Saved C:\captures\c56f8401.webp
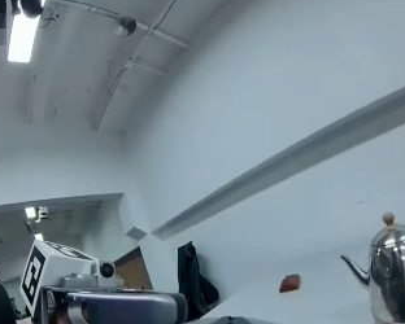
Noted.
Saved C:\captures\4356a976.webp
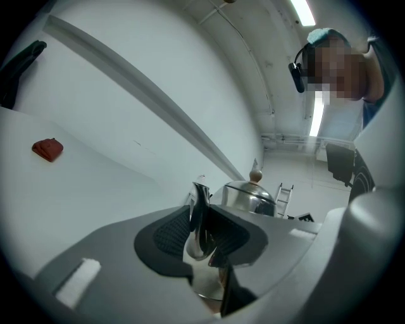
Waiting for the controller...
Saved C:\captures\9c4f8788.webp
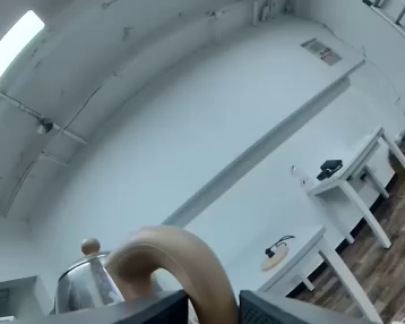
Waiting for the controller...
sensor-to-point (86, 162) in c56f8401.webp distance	7.8ft
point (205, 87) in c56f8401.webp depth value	5.9ft
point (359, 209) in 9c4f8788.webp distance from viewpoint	3.1ft
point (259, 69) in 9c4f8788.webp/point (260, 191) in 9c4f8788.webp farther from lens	Point (259, 69) in 9c4f8788.webp
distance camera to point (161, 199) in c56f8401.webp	7.1ft
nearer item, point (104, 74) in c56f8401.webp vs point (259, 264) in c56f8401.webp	Point (259, 264) in c56f8401.webp
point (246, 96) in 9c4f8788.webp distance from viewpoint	6.4ft
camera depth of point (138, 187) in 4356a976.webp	1.7ft
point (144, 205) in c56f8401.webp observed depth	7.9ft
